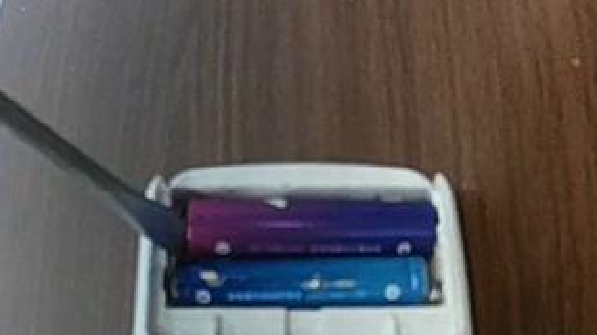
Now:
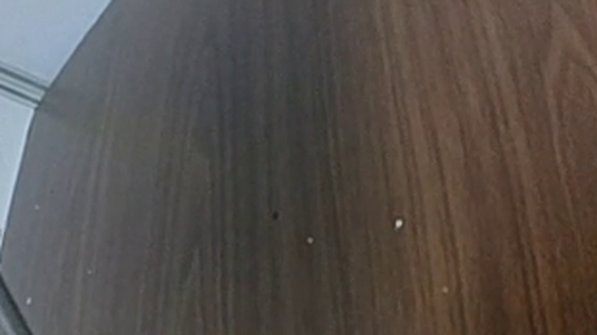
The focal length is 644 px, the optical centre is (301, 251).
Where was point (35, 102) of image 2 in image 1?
out of view
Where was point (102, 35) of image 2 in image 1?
out of view
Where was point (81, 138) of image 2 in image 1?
out of view
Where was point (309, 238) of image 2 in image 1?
out of view
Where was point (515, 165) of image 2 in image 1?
out of view
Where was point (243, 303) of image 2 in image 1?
[254, 85]
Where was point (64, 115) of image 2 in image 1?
out of view
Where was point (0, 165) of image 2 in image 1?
out of view
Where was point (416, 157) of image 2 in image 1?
out of view
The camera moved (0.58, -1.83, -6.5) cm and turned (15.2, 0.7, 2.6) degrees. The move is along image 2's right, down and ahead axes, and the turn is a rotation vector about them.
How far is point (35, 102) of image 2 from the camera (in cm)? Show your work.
Match in image 1: out of view, so can't triangulate
Depth by eye ≈ 79.5 cm
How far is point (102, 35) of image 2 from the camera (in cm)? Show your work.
Match in image 1: out of view, so can't triangulate
Depth by eye ≈ 60.7 cm
